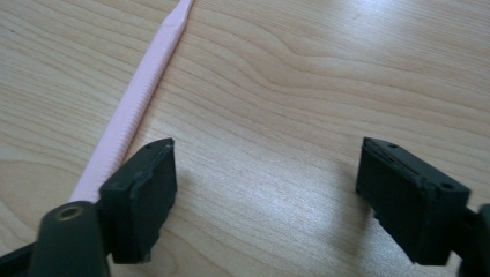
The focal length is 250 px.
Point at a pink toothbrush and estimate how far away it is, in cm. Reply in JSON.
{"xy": [109, 152], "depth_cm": 11.1}
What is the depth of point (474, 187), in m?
0.105
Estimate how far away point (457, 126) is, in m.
0.119
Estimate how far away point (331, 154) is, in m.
0.113
